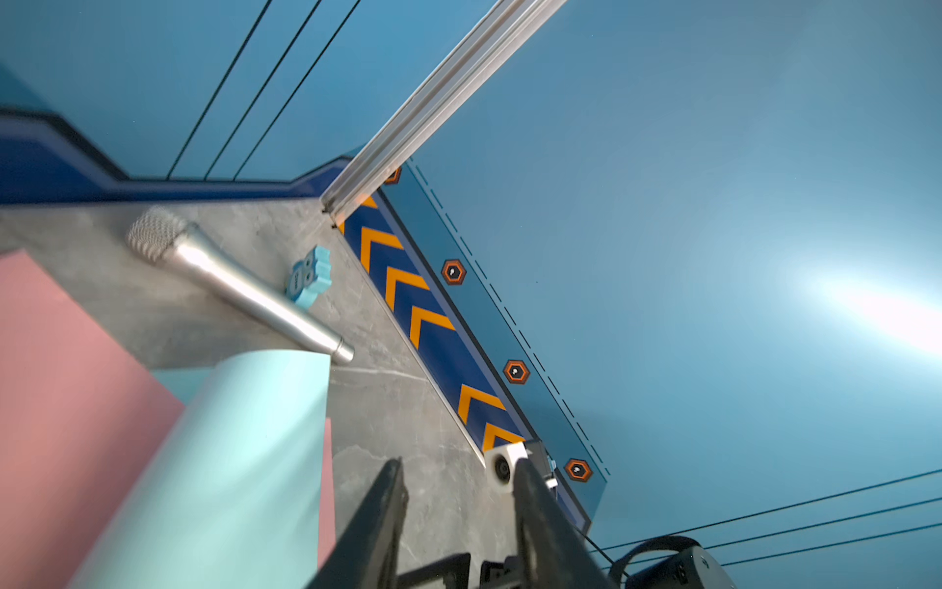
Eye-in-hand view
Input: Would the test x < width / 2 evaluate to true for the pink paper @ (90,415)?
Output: Yes.
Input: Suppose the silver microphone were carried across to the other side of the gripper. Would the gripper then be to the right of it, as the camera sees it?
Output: No.
